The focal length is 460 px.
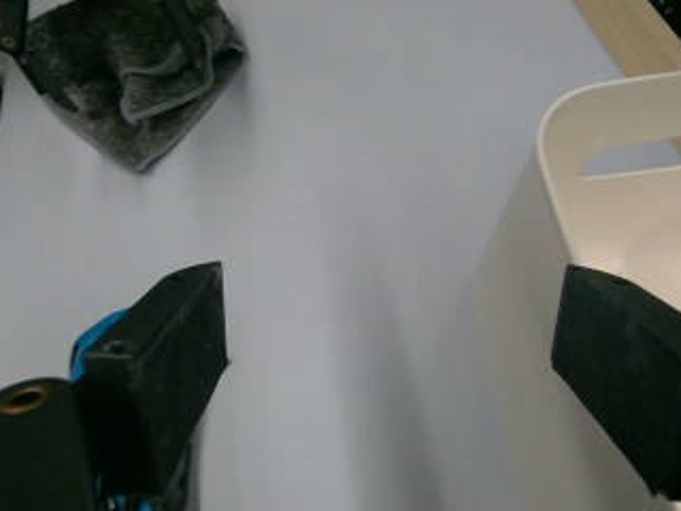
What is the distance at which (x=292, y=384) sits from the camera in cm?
27.3

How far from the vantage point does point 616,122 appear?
196 mm

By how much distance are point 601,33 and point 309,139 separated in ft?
0.96

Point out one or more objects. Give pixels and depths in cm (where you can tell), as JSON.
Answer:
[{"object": "cloth", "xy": [145, 58], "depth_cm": 33.0}, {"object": "car", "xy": [96, 341]}]

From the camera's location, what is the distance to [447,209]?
325 millimetres

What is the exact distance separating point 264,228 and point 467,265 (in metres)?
0.14

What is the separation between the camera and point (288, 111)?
0.37 m

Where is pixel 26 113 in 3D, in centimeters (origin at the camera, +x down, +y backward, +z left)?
(-11.4, -37.3, 25.3)

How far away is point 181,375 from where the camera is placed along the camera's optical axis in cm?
7.9

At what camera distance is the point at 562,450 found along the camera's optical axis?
7.04 inches

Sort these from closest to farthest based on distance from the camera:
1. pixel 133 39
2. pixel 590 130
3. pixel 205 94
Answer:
pixel 590 130 → pixel 133 39 → pixel 205 94

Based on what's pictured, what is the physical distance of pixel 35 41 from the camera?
0.33m

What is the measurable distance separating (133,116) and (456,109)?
0.24 m

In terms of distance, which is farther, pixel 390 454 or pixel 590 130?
pixel 390 454

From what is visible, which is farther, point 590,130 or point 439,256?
point 439,256

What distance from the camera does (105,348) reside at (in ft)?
0.22

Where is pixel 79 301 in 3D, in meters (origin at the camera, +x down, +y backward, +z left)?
(0.030, -0.300, 0.169)

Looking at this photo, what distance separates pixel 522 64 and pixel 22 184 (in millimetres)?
408
